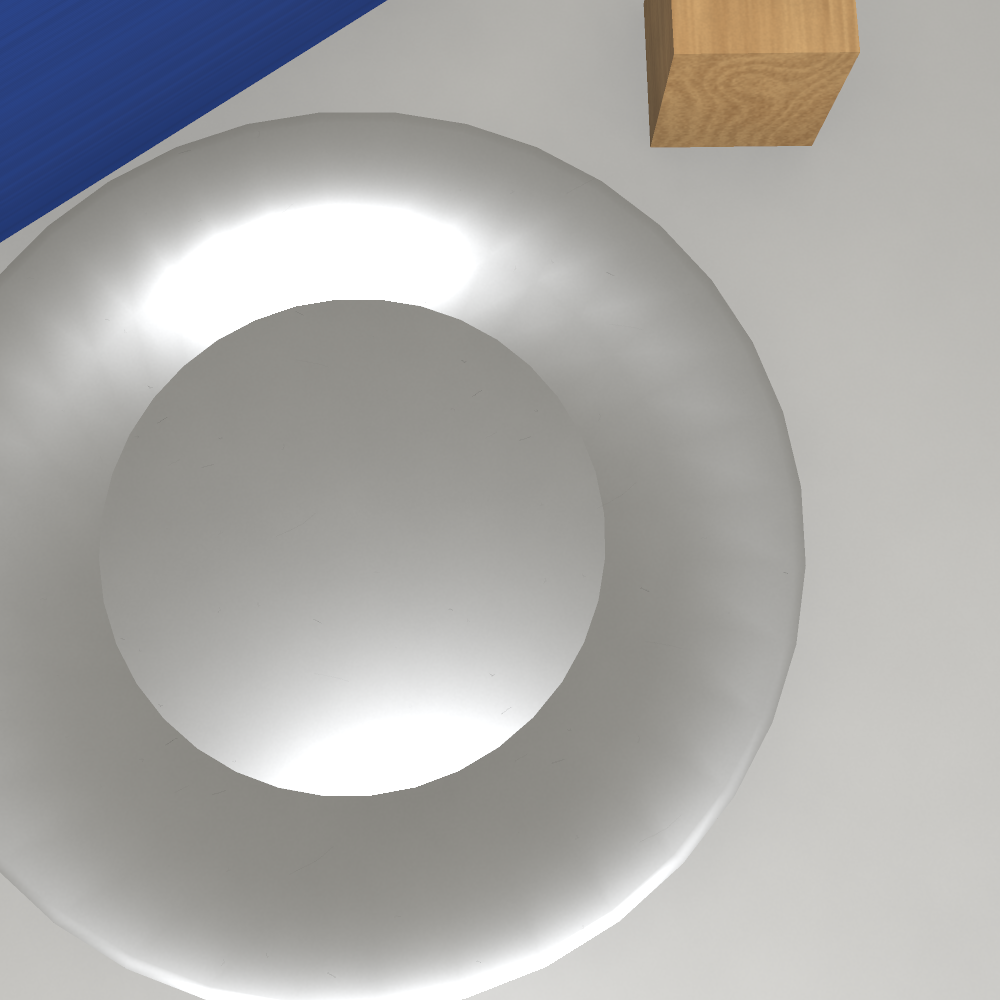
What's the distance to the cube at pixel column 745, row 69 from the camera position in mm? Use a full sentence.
The picture puts the cube at pixel column 745, row 69 at a depth of 304 mm.

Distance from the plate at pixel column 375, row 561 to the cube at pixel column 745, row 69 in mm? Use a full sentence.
Measured point to point, the cube at pixel column 745, row 69 and the plate at pixel column 375, row 561 are 157 mm apart.

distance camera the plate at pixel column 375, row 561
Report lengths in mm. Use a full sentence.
The depth of the plate at pixel column 375, row 561 is 312 mm.

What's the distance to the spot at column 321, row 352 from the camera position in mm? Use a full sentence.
The z-distance from the camera to the spot at column 321, row 352 is 324 mm.

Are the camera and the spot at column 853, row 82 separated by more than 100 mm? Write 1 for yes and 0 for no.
1

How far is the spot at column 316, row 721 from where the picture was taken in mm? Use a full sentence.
The camera depth at the spot at column 316, row 721 is 303 mm.

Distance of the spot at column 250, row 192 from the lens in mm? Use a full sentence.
The picture puts the spot at column 250, row 192 at a depth of 324 mm.

